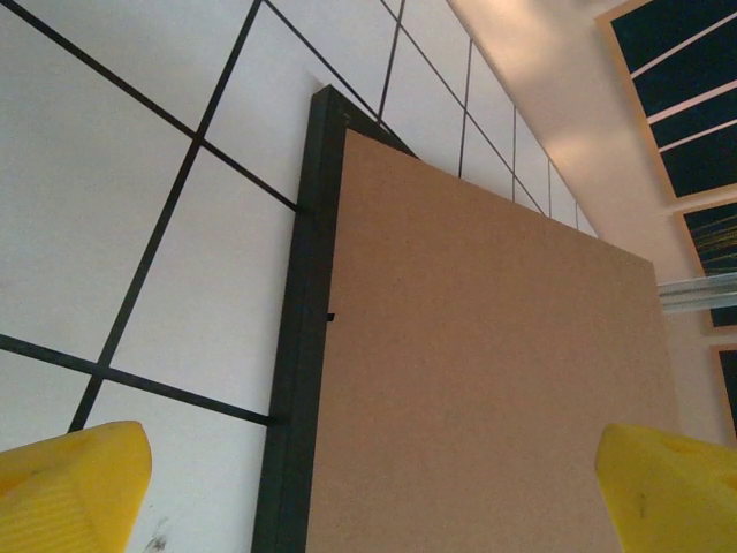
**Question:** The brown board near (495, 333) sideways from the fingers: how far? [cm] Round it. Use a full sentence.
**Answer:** The lateral move that lines the hand up with the brown board near (495, 333) is 7 centimetres to the right.

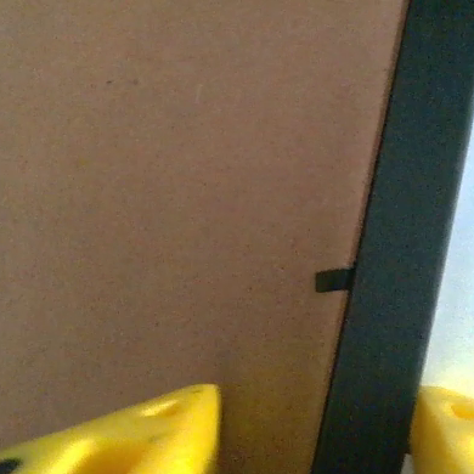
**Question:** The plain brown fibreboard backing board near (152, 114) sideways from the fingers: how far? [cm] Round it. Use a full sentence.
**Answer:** The lateral move that lines the hand up with the plain brown fibreboard backing board near (152, 114) is 4 centimetres to the left.

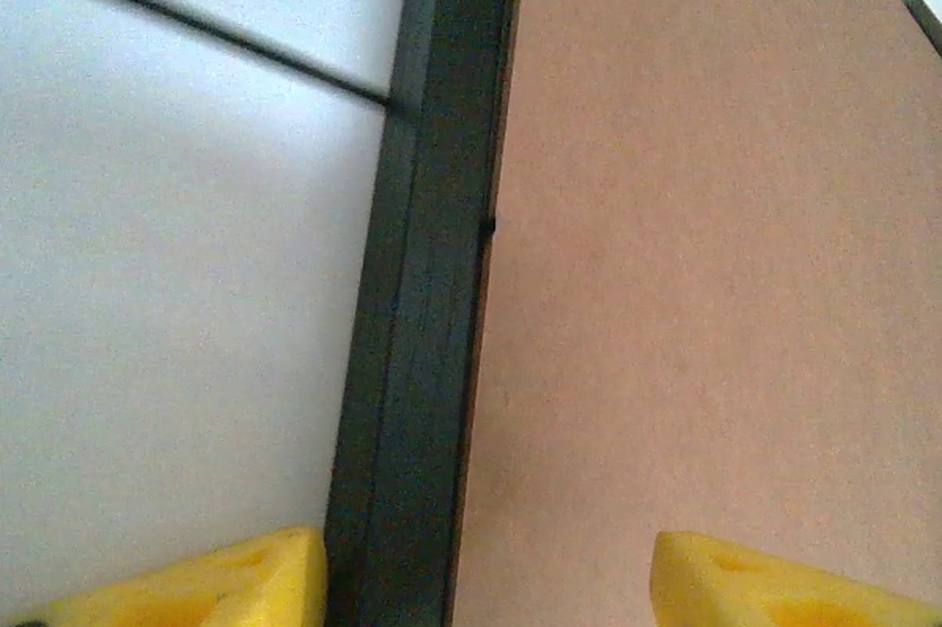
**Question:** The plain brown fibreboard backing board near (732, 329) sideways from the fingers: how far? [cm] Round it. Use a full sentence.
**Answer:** The lateral move that lines the hand up with the plain brown fibreboard backing board near (732, 329) is 7 centimetres to the right.

